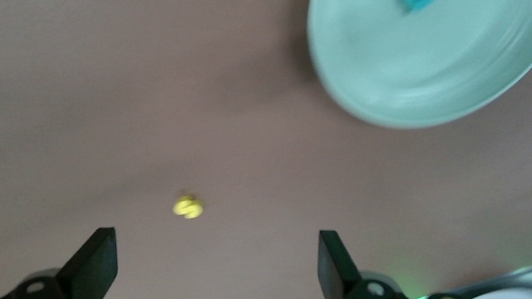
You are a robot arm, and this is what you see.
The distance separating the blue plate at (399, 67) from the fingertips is 220 mm.
